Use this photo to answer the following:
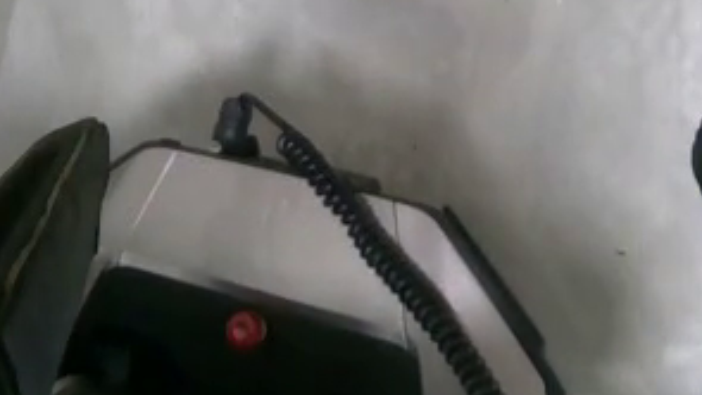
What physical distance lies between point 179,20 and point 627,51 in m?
0.488

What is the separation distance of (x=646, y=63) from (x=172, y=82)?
507 millimetres

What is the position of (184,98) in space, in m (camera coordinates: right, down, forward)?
(-0.190, -0.112, 0.874)

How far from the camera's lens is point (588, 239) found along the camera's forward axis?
0.743 m

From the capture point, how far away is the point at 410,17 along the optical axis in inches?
30.97

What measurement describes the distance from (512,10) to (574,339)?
323mm

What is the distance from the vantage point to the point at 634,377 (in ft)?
2.396

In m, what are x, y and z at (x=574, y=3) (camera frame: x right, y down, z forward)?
(0.215, -0.187, 0.741)

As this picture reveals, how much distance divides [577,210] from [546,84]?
12.5 cm

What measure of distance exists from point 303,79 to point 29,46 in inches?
14.50

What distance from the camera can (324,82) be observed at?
0.817 metres

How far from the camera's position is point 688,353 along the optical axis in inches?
28.28

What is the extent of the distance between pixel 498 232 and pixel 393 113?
0.160 m

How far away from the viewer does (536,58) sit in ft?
2.465

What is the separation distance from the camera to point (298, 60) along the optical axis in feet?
2.711

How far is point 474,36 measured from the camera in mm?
768

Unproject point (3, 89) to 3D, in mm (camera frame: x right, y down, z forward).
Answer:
(-434, -135, 955)

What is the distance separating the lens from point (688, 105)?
0.713 metres
